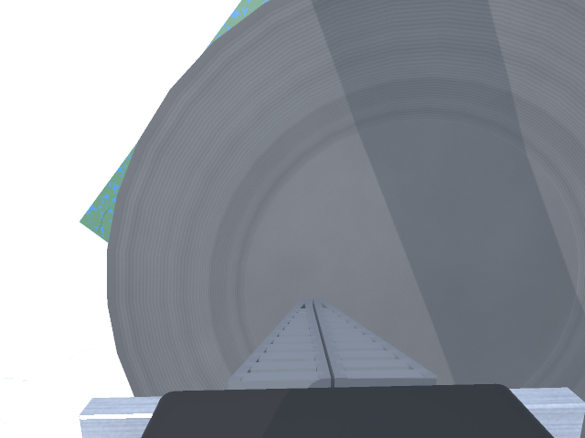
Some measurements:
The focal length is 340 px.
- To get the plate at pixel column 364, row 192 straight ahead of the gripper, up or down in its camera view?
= up
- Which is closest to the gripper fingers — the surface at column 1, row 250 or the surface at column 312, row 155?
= surface at column 312, row 155
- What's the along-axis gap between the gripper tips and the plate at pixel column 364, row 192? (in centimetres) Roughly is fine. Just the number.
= 2
